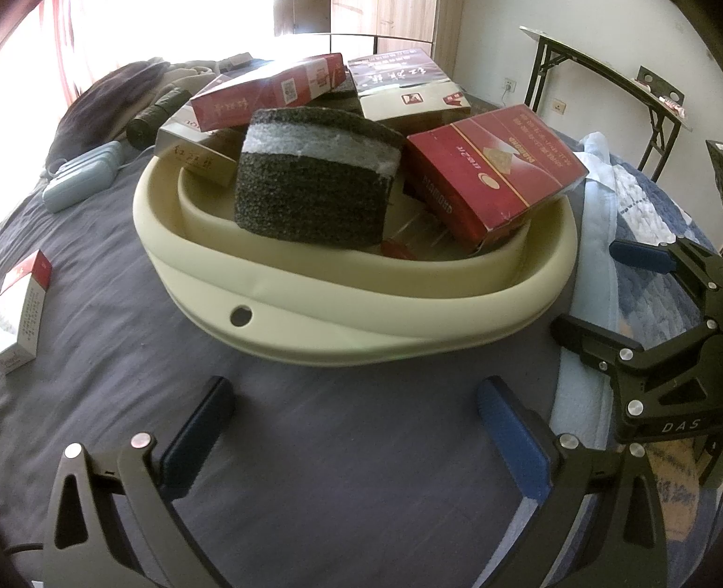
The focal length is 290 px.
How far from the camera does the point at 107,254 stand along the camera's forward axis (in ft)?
0.47

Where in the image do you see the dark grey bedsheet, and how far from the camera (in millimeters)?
(311, 458), 104 millimeters

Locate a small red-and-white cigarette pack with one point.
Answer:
[18, 312]

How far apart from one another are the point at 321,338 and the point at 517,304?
0.187 feet

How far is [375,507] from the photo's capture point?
0.309 ft

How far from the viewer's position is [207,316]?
0.242 feet

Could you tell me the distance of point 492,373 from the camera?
134mm

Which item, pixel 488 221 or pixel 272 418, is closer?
pixel 488 221

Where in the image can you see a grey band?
(316,180)

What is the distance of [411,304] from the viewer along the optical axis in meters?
0.07

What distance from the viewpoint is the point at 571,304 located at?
0.17 metres

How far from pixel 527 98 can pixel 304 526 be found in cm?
179.4

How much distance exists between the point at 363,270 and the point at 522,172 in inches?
2.99

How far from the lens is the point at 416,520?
0.09 m

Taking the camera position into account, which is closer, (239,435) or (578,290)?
(239,435)

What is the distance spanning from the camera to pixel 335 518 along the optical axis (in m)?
0.09

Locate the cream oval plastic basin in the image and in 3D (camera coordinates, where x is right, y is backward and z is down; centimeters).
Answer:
(358, 312), at (-0.1, -7.2, 0.4)

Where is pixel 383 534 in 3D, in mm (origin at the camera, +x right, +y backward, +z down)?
(10, -87, 97)

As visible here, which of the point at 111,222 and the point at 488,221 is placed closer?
the point at 488,221

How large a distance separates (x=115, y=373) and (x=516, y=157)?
0.718 ft

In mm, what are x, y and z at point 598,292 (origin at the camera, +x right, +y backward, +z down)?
(185, -171, -2)
